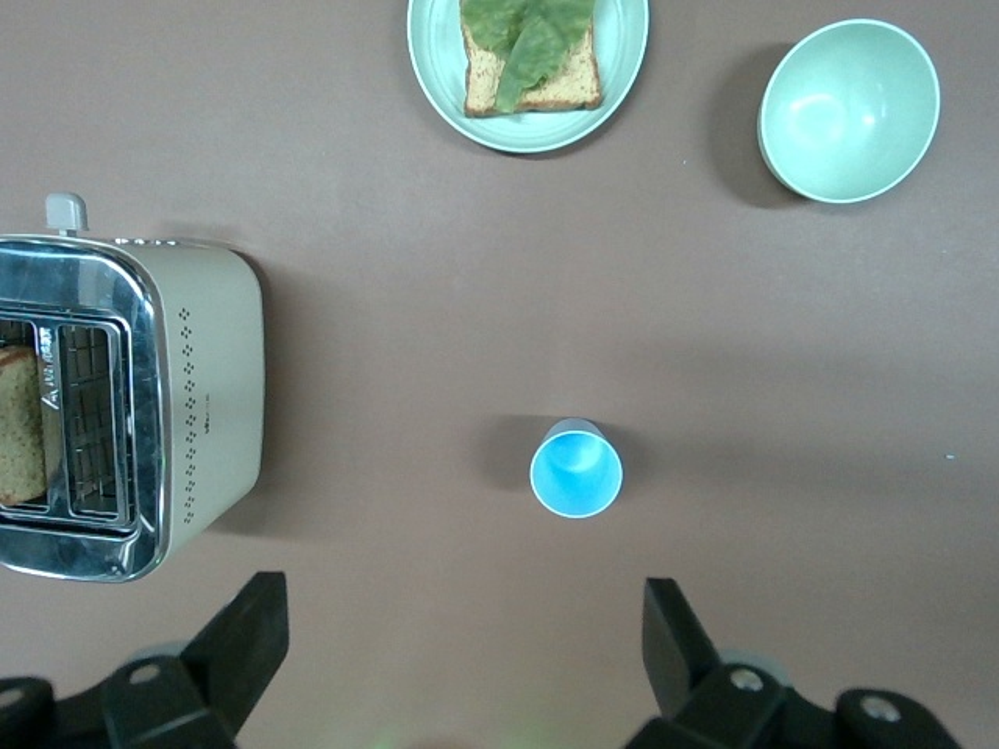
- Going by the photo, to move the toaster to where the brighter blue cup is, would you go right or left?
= right
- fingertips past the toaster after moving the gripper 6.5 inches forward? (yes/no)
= No
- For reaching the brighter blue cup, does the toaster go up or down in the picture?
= down
